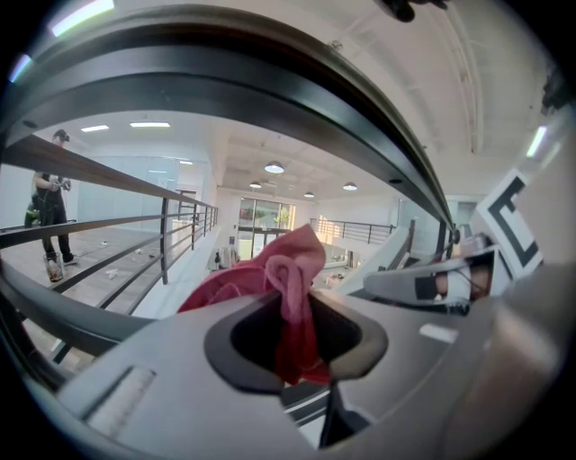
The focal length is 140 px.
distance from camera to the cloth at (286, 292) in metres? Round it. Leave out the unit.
0.1
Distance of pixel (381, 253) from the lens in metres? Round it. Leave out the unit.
2.8
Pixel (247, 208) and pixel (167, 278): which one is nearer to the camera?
pixel (167, 278)
